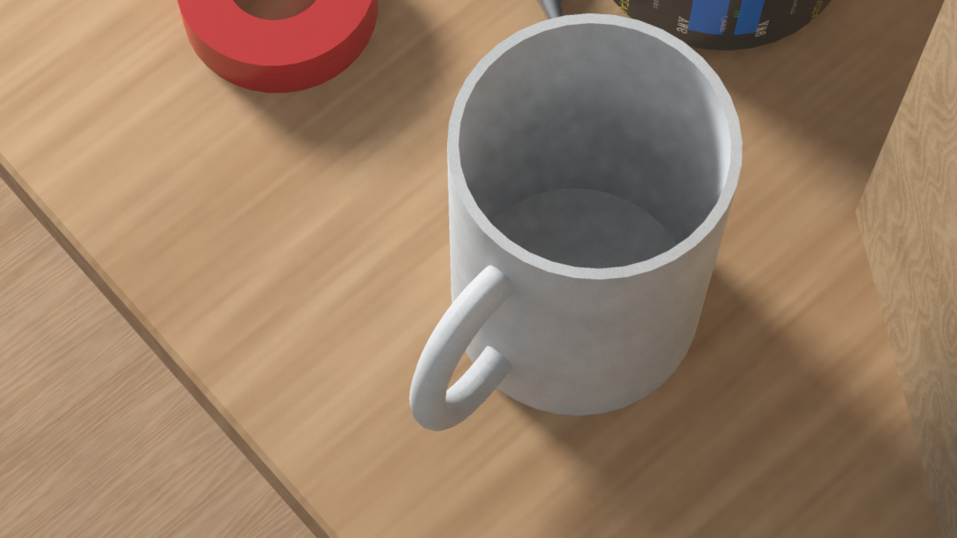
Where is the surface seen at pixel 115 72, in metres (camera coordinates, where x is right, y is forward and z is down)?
(-0.119, 0.672, -0.065)

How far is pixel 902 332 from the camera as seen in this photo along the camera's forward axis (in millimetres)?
620

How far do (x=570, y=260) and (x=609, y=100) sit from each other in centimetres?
6.8

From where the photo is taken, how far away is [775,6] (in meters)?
0.647

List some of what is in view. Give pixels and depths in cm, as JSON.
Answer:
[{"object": "mug", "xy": [579, 190], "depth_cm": 65.2}]

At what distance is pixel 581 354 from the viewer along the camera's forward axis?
57.7 centimetres

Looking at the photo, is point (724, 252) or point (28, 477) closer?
point (724, 252)

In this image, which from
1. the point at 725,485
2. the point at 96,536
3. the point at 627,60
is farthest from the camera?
the point at 96,536

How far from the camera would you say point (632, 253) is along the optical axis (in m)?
0.644

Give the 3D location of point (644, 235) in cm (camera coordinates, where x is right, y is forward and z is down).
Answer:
(5.3, 64.6, -1.1)

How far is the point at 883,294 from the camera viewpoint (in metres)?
0.636

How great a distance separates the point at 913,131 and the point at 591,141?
0.099 m

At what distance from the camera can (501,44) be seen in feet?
1.807

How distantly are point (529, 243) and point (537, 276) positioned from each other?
0.372ft

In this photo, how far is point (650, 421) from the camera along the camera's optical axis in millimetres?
627

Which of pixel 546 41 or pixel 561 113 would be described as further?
pixel 561 113

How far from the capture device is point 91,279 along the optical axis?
2.199ft

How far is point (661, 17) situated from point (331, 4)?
0.107m
